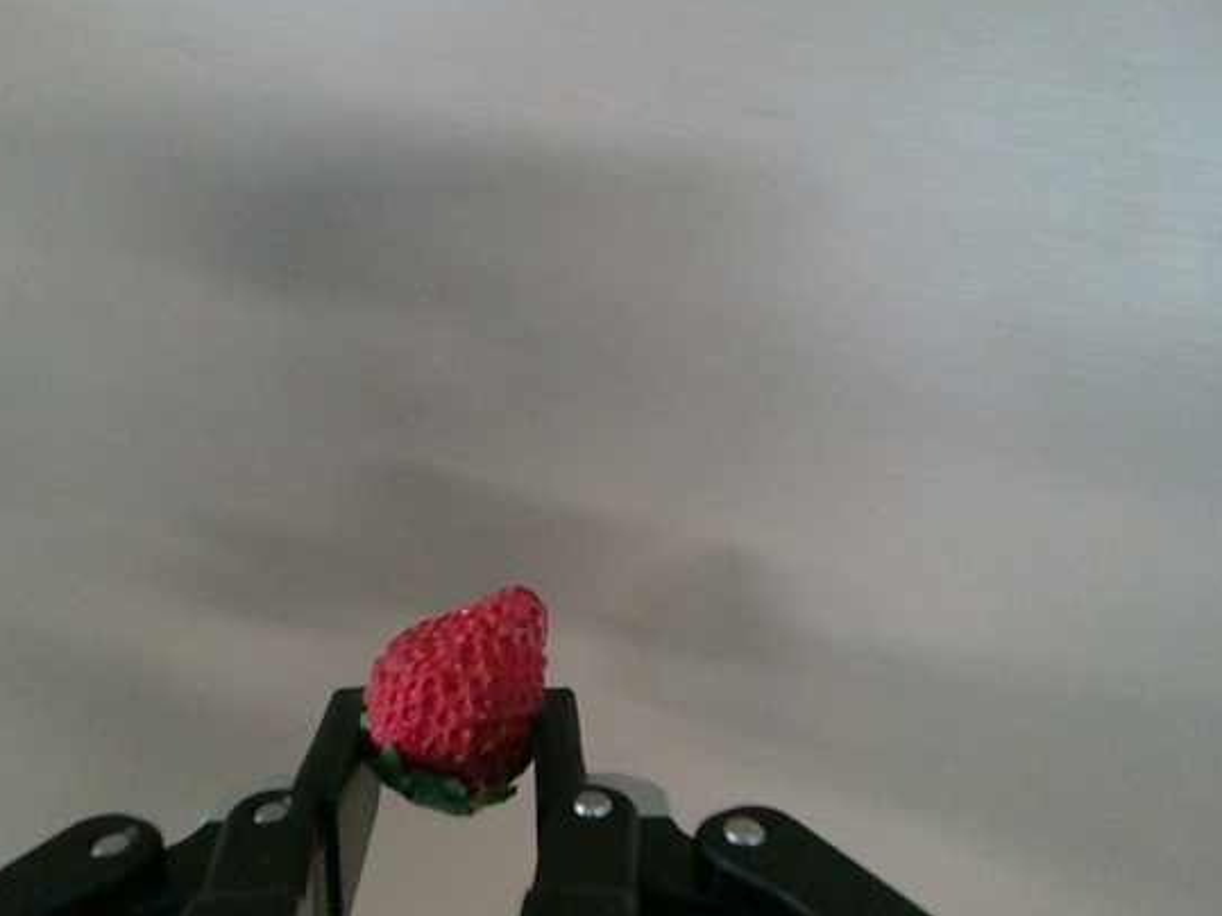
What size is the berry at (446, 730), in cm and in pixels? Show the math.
True size: about 3.2 cm
Edge pixels: (428, 807), (477, 601)
Size in the image = sqrt((477 - 428)^2 + (807 - 601)^2) = 212 px
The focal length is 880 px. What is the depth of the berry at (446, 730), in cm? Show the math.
Depth = focal length * true size / size in the image = 880 * 3.2 / 212 = 13.3 cm
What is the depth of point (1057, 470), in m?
0.179
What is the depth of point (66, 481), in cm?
24.7
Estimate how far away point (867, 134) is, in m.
0.174
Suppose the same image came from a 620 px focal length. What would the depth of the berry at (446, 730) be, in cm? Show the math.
Depth = focal length * true size / size in the image = 620 * 3.2 / 212 = 9.4 cm
